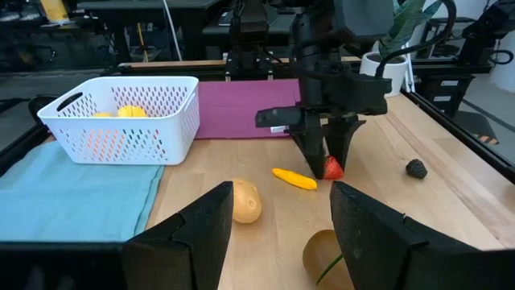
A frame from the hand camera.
Prompt: to reach the strawberry at pixel (333, 171) do the jaws go right?
(a) Yes
(b) No
Response: (a) Yes

Prompt: Identify whether the lemon at pixel (137, 109) is left or right of the gripper in the image.
(a) left
(b) right
Response: (a) left

Prompt: how far forward must the claw go to be level with the strawberry at pixel (333, 171)
(a) 21 cm
(b) 30 cm
(c) 11 cm
(d) 15 cm
Response: (a) 21 cm

Prompt: For this image, determine the depth of the lemon at pixel (137, 109).
(a) 81 cm
(b) 43 cm
(c) 23 cm
(d) 153 cm
Response: (b) 43 cm

